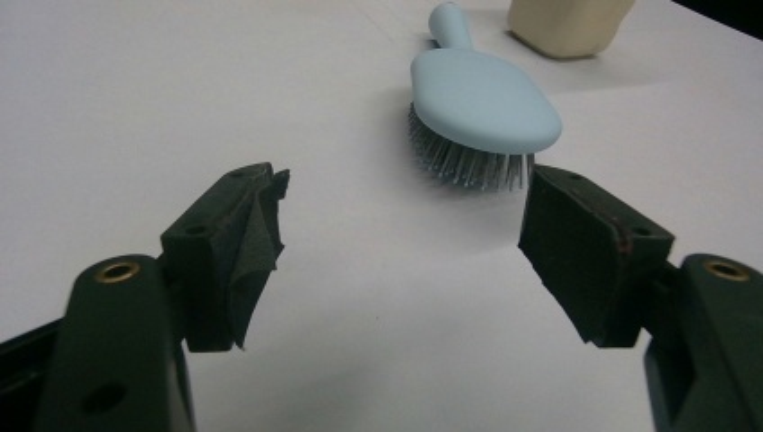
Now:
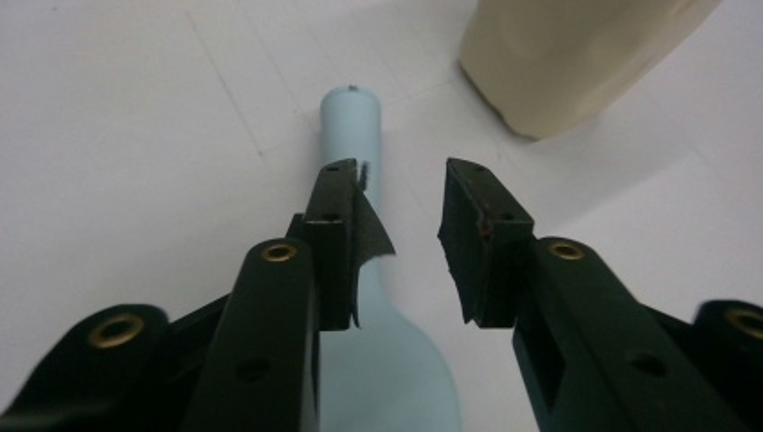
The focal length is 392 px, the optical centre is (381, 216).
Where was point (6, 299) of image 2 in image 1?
[252, 61]
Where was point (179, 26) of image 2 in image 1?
[340, 1]
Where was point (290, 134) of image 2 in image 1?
[407, 38]
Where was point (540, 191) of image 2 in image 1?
[568, 79]
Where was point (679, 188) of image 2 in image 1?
[666, 92]
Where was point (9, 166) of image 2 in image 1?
[253, 26]
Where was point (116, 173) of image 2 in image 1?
[309, 35]
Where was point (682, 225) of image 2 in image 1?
[673, 106]
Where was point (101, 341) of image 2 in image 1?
on the gripper
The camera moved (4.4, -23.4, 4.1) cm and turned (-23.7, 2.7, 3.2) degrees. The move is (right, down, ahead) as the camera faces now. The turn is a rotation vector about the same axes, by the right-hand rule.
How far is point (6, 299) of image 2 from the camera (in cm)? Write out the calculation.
Same point in image 1: (252, 61)
Lens distortion: small
Corrected for the turn = (252, 61) rotated by (23.7, -2.7, -3.2) degrees = (169, -174)
Disparity in y = -174 − 299 = -473 px
Pixels from centre = -174 − 216 = -390 px
Depth = (focal length × move down − pixels from centre × move ahead) ÷ disparity = (392 × (-23.4) − (-390) × 4.1) ÷ (-473) = (-9172.8 − (-1599)) ÷ (-473) = -7573.8 ÷ (-473) = 16.0 cm
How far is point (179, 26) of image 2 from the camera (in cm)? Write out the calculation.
Same point in image 1: (340, 1)
Lens distortion: small
Corrected for the turn = (340, 1) rotated by (23.7, -2.7, -3.2) degrees = (275, -292)
Disparity in y = -292 − 26 = -318 px
Pixels from centre = -292 − 216 = -508 px
Depth = (focal length × move down − pixels from centre × move ahead) ÷ disparity = (392 × (-23.4) − (-508) × 4.1) ÷ (-318) = (-9172.8 − (-2082.8)) ÷ (-318) = -7090 ÷ (-318) = 22.3 cm
